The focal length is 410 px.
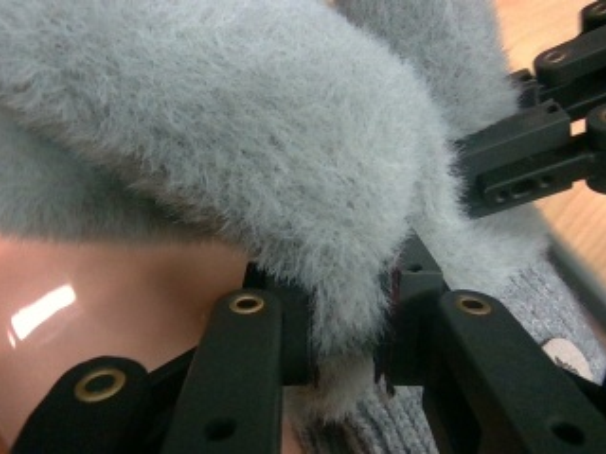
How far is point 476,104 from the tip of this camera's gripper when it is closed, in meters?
0.06

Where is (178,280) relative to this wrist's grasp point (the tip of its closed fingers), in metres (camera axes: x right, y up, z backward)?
(-0.066, -0.018, -0.078)

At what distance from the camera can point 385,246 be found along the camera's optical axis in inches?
3.34

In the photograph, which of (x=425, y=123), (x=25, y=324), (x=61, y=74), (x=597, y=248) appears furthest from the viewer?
(x=597, y=248)

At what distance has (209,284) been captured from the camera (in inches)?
7.61

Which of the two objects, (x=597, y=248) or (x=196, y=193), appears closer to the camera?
(x=196, y=193)

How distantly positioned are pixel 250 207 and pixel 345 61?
37 millimetres

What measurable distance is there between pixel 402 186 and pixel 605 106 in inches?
2.09

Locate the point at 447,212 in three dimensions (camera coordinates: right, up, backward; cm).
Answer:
(3.4, 0.3, -9.7)

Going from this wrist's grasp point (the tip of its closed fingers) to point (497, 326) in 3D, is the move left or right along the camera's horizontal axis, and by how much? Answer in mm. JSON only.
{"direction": "right", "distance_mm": 23}

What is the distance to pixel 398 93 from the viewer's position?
0.292ft

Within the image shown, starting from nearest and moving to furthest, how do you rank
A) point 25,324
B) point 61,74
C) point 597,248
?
point 61,74, point 25,324, point 597,248

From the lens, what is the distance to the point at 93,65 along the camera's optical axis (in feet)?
0.23

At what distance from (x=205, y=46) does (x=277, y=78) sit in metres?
0.01

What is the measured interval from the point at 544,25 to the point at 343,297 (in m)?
0.38

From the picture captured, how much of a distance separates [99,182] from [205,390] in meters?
0.06

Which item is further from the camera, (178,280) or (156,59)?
(178,280)

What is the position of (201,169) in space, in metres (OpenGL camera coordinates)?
(-0.019, 0.011, -0.076)

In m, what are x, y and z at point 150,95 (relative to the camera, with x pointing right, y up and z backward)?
(-0.027, 0.023, -0.072)

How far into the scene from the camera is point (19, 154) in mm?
84

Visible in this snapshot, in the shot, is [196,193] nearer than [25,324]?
Yes

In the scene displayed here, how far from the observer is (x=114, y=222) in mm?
93

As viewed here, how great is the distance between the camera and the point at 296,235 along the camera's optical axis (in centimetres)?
8.0

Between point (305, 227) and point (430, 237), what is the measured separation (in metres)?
0.04

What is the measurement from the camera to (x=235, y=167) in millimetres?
77

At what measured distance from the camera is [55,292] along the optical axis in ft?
0.58

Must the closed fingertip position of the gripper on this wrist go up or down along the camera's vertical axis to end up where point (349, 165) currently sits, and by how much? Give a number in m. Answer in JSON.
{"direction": "up", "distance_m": 0.020}
